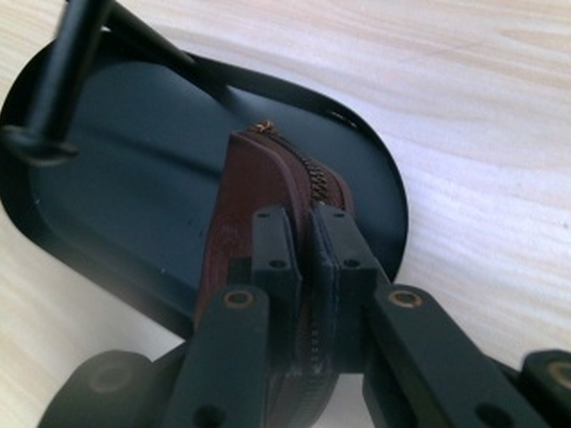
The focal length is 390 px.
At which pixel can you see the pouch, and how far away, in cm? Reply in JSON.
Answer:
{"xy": [243, 189], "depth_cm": 14.7}

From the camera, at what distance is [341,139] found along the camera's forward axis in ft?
0.733

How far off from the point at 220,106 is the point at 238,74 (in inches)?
1.02

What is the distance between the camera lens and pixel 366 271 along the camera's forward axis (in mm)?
78

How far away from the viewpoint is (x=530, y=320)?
19.3 centimetres

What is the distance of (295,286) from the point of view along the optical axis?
0.260 ft

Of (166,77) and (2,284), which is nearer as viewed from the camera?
(166,77)

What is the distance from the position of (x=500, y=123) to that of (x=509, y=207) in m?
0.043

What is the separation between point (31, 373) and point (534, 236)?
1.107 feet

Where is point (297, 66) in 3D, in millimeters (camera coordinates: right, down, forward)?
(7, -91, 239)

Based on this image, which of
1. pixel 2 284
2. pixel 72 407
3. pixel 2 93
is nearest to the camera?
pixel 72 407

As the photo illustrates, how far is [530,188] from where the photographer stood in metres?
0.198

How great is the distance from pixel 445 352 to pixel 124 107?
0.272 meters

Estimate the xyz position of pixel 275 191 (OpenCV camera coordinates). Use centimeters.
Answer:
(-0.4, -0.8, 13.5)

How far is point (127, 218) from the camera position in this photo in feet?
0.862

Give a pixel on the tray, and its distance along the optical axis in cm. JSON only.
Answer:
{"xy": [107, 204], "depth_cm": 26.9}

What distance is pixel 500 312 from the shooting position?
197 millimetres

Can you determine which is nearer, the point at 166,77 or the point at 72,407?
the point at 72,407

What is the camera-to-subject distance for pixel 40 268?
282 mm
